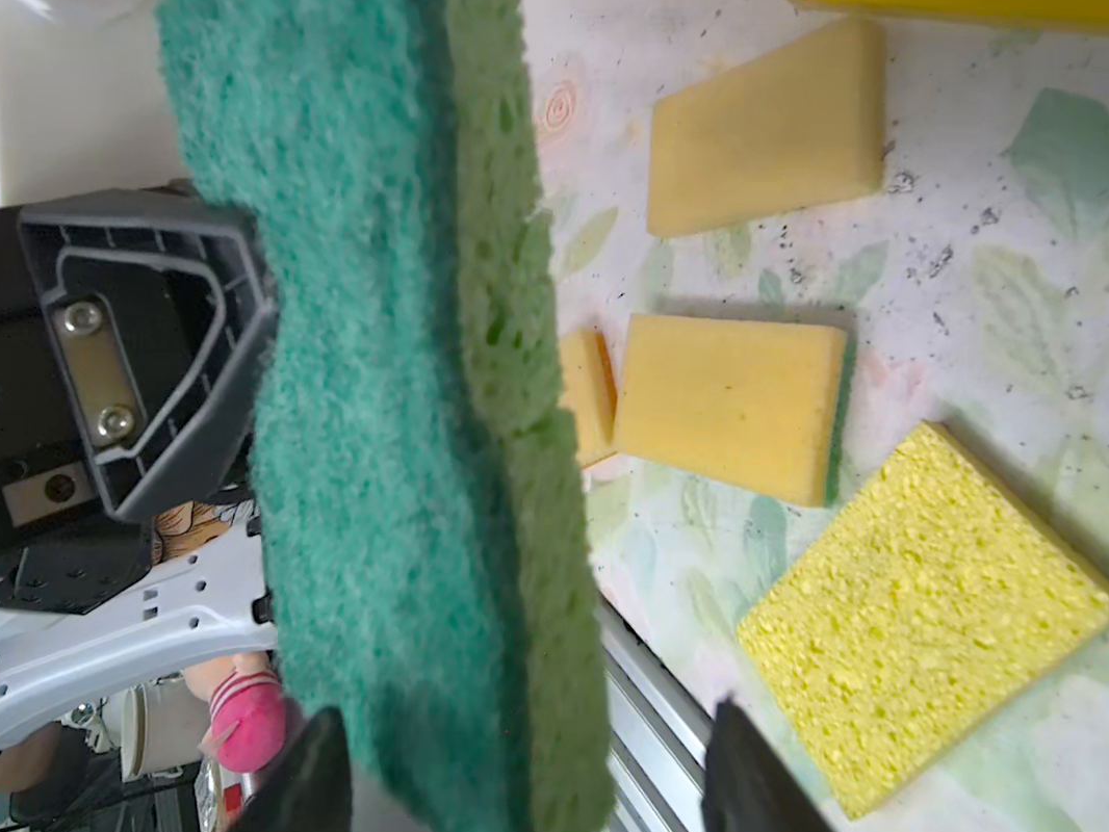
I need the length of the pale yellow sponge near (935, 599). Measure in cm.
12 centimeters

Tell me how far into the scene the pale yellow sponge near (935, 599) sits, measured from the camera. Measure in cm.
25 centimeters

